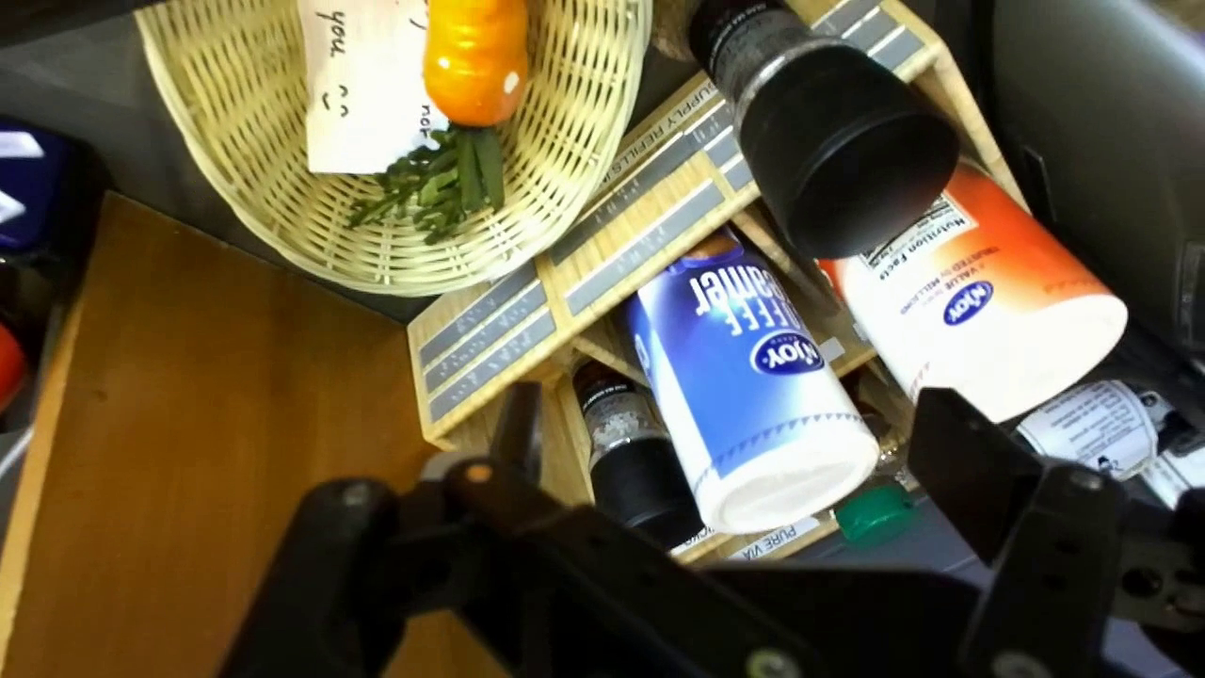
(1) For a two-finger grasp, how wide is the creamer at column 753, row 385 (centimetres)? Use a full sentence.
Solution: Measured across, the creamer at column 753, row 385 comes to 7.3 centimetres.
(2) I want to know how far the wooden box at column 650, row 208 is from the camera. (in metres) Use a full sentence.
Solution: From the viewpoint of this photo, the wooden box at column 650, row 208 is 0.327 metres away.
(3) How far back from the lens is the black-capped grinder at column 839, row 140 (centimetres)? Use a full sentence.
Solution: Relative to the camera, the black-capped grinder at column 839, row 140 sits at a depth of 20.6 centimetres.
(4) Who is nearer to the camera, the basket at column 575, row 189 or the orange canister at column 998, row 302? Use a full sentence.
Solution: Between the basket at column 575, row 189 and the orange canister at column 998, row 302, the one that comes first in depth is the orange canister.
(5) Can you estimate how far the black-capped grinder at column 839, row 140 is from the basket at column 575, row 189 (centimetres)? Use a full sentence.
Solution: The Euclidean distance from the basket at column 575, row 189 to the black-capped grinder at column 839, row 140 measures 13.6 centimetres.
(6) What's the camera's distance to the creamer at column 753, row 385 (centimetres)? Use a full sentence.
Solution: From the lens, the creamer at column 753, row 385 is about 27.6 centimetres away.
